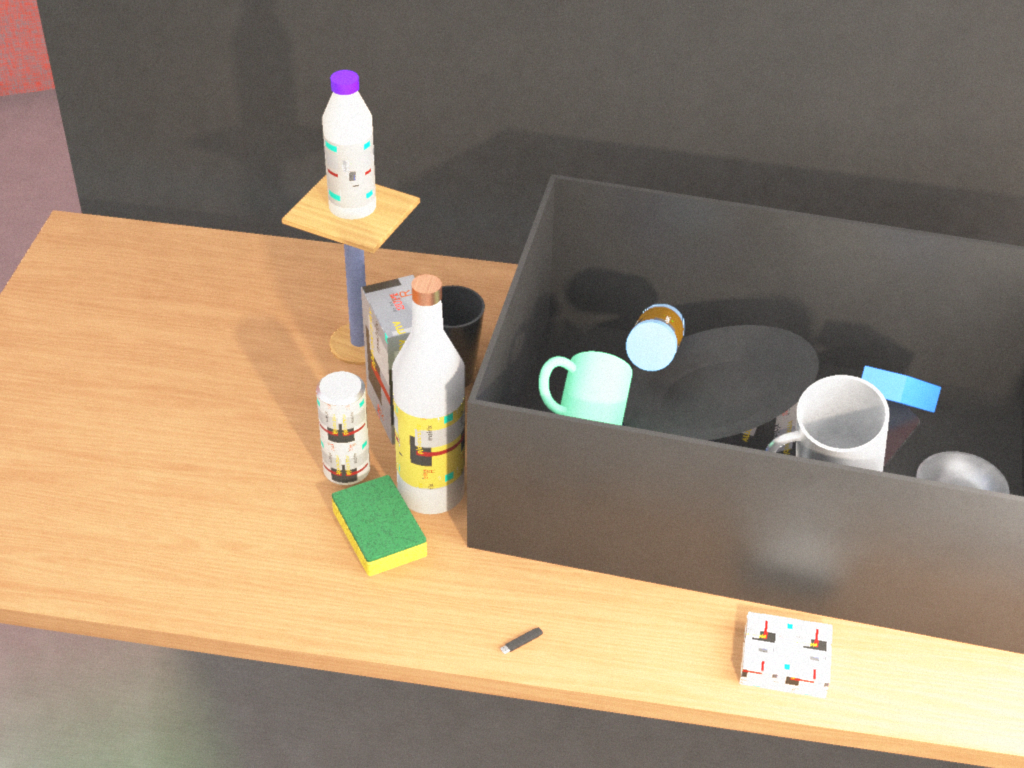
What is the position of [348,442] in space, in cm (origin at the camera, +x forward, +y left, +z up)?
(169.1, 18.0, -6.4)

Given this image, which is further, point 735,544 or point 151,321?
point 151,321

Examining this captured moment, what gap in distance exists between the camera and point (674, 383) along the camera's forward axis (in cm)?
172.8

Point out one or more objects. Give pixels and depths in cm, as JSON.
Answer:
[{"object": "plug", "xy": [521, 640], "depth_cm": 158.3}]

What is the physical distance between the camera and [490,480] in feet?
5.243

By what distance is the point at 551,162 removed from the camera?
2041 mm

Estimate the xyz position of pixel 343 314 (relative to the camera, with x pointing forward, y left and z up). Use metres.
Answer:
(1.958, 0.215, 0.088)

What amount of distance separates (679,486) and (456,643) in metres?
0.283

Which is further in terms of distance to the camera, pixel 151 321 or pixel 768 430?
pixel 151 321

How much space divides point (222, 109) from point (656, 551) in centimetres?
89.2

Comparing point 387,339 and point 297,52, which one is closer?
point 387,339

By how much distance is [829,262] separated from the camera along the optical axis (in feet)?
5.902

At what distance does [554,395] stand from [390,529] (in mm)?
303

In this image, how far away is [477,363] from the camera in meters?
1.896

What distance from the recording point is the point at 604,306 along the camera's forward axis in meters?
1.923

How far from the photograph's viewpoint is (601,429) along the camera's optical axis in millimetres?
1511

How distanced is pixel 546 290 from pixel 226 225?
22.02 inches

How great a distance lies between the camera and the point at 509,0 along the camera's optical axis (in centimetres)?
188.8
